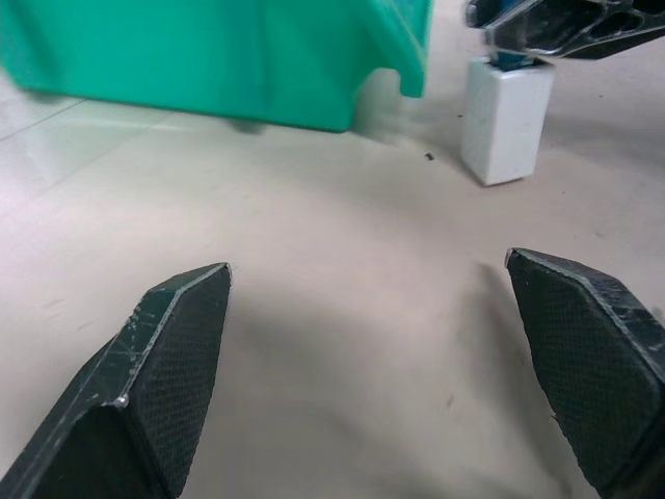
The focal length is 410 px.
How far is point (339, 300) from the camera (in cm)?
10.5
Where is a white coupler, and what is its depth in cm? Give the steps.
Position in the image: (506, 120)
Opposite edges: (463, 115), (542, 125)
Apparent size = sqrt((542 - 463)**2 + (125 - 115)**2) = 80 px
Real size ~ 2.5 cm
Distance from the camera = focal length * real size / apparent size = 410 * 2.5 / 80 = 12.8 cm
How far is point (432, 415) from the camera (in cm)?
8.5
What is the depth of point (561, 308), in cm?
7.8
